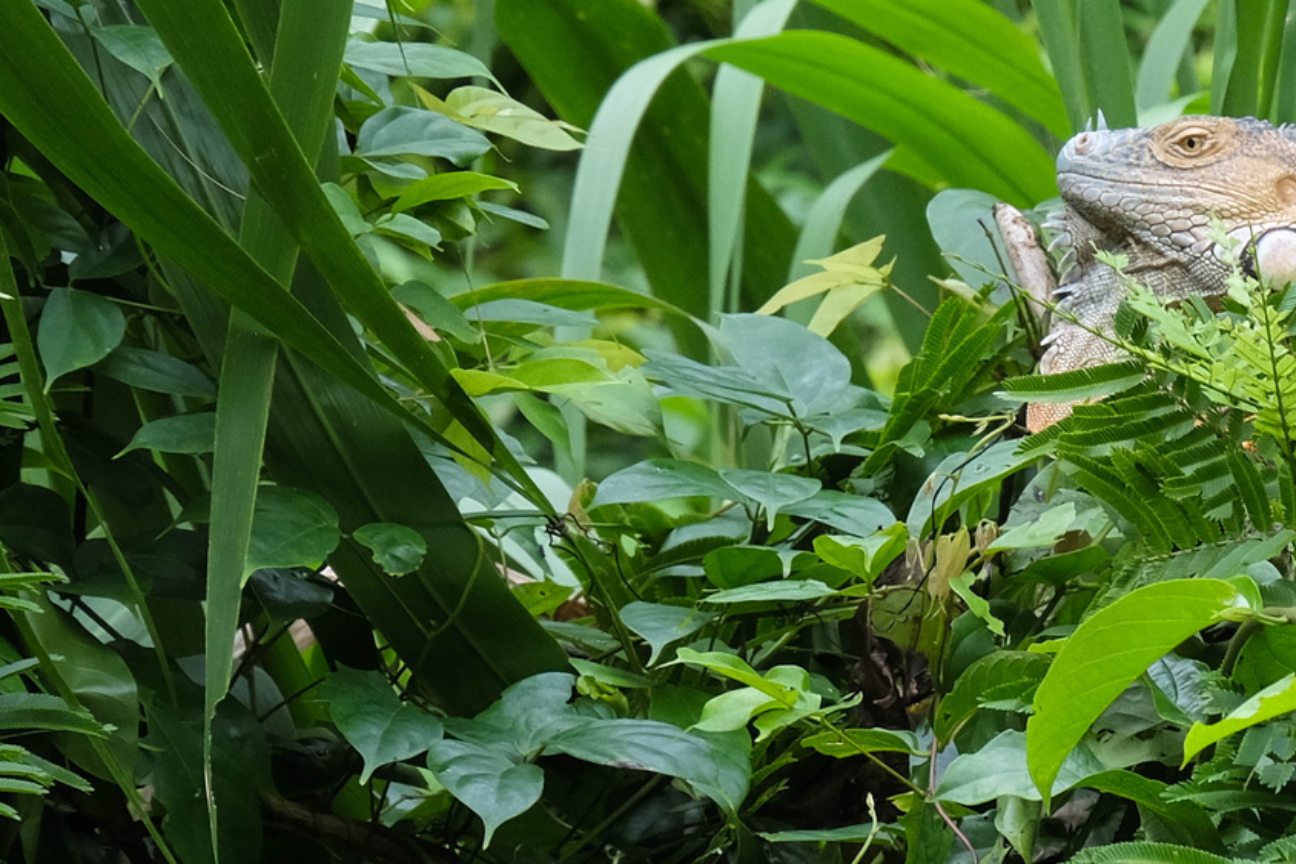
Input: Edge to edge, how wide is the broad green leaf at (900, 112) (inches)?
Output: 1.6in
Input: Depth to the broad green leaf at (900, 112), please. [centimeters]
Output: 111.2cm
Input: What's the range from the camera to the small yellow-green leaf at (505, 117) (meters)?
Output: 0.770m
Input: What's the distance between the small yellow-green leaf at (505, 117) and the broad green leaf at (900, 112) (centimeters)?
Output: 35.6cm
